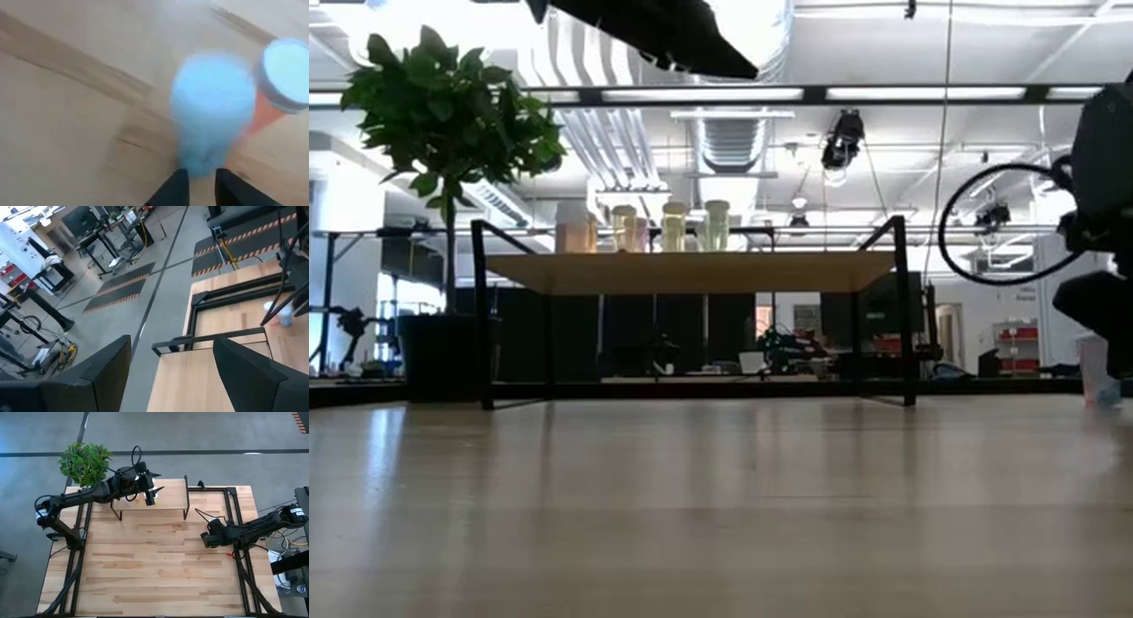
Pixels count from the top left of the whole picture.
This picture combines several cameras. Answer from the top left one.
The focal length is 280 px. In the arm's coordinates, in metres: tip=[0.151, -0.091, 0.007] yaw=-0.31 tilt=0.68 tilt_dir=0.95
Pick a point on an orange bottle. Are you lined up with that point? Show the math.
Orange bottle: at (289, 79)
Where the gripper would land, going straight down: (189, 189)
Offset right in the image ~ 0.018 m
Offset up in the image ~ 0.031 m
Image right, in the arm's axes = (cos(yaw), sin(yaw)) = (cos(-0.31), sin(-0.31)) = (0.952, -0.305)
Image up, in the arm's axes = (-sin(yaw), cos(yaw)) = (0.305, 0.952)
Move = offset right * image right + offset up * image up = 0.018 * (0.952, -0.305) + 0.031 * (0.305, 0.952) = (0.027, 0.024) m
Target = tip + move = (0.151, -0.091) + (0.027, 0.024) = (0.178, -0.067) m
Distance to move = sqrt(0.027**2 + 0.024**2) = 0.036 m
Lined up (within 0.02 m)? 0.036 >= 0.02, so no
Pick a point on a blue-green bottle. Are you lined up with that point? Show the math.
Blue-green bottle: at (207, 104)
Where the gripper would land, going straight down: (189, 189)
Offset right in the image ~ -0.009 m (measured parallel to the ground, though from here the point appears right of the landing spot)
Offset up in the image ~ 0.019 m
Image right, in the arm's axes = (cos(yaw), sin(yaw)) = (cos(-0.31), sin(-0.31)) = (0.952, -0.305)
Image up, in the arm's axes = (-sin(yaw), cos(yaw)) = (0.305, 0.952)
Move = offset right * image right + offset up * image up = -0.009 * (0.952, -0.305) + 0.019 * (0.305, 0.952) = (-0.003, 0.021) m
Target = tip + move = (0.151, -0.091) + (-0.003, 0.021) = (0.148, -0.070) m
Distance to move = sqrt((-0.003)**2 + 0.021**2) = 0.021 m
Lined up (within 0.02 m)? 0.021 >= 0.02, so no
